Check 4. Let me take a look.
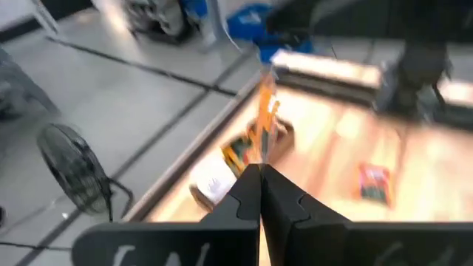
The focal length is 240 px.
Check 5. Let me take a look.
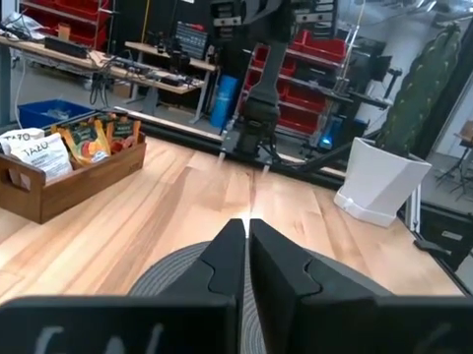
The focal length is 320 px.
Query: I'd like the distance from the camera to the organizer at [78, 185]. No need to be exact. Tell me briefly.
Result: About 40 centimeters.
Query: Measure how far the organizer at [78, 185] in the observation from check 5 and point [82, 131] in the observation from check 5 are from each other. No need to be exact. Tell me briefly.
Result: Around 9 centimeters, point to point.
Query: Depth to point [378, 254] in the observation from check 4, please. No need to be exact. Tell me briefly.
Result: Looks like 4 centimeters.
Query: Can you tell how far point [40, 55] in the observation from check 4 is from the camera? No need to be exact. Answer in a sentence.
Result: Point [40, 55] in the observation from check 4 sits about 341 centimeters away.
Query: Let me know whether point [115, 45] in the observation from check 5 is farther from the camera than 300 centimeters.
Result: Yes
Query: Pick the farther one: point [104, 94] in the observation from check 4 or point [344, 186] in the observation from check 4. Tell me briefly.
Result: Farther: point [104, 94] in the observation from check 4
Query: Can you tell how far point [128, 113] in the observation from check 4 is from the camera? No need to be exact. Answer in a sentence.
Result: I'd say 218 centimeters.
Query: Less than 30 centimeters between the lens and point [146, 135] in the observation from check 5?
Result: No
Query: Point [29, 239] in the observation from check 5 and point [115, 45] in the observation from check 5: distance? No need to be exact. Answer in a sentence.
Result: I'd say 507 centimeters.
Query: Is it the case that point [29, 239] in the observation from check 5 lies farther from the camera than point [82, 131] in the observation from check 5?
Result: No
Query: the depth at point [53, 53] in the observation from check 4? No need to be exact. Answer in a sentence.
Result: Its depth is about 341 centimeters.
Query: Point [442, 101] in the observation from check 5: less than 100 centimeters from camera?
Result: Yes
